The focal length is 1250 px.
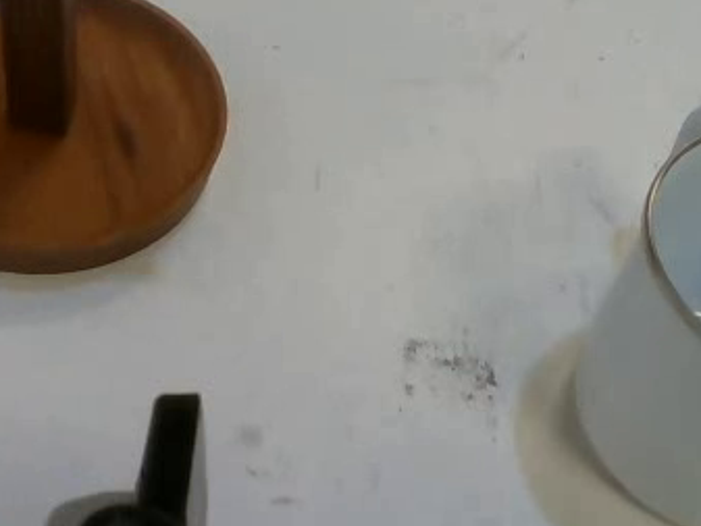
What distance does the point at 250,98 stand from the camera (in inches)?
21.22

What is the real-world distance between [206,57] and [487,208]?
0.132 meters

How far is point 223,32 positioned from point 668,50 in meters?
0.204

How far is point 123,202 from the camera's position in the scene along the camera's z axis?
1.566 feet

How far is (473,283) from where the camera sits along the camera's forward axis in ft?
1.618

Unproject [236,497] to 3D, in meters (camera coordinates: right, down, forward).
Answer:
(-0.039, 0.079, 0.425)

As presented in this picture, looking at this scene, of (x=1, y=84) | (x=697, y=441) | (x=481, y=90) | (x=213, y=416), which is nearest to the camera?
(x=697, y=441)

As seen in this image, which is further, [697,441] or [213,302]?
[213,302]

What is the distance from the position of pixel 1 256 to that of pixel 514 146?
0.721ft

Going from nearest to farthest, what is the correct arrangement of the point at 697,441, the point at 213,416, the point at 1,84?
the point at 697,441, the point at 213,416, the point at 1,84

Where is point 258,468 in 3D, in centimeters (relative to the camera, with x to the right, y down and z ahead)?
(-3.1, 7.1, 43.3)

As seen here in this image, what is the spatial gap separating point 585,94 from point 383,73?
89 millimetres

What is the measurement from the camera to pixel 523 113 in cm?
55.2

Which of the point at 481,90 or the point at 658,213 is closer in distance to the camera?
the point at 658,213

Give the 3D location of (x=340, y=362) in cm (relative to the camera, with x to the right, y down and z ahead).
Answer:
(-0.4, 3.7, 46.3)

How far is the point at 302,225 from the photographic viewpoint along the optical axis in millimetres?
500

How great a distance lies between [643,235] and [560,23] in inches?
8.95

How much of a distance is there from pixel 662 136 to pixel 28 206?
0.891 ft

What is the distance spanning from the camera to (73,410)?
0.437m

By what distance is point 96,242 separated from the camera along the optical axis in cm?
46.5

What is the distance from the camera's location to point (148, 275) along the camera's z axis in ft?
1.560

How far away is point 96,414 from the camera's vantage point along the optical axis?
1.433 feet

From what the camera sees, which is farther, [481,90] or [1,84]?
[481,90]
